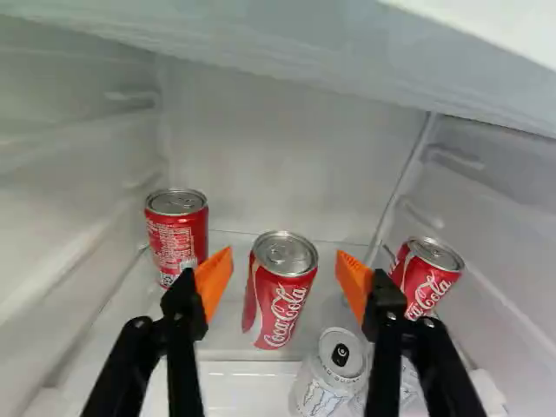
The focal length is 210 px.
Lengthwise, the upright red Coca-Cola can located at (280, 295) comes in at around 11.2 centimetres.
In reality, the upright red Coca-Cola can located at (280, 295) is 5.3 centimetres wide.
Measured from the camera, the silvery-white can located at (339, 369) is 21.1 centimetres away.
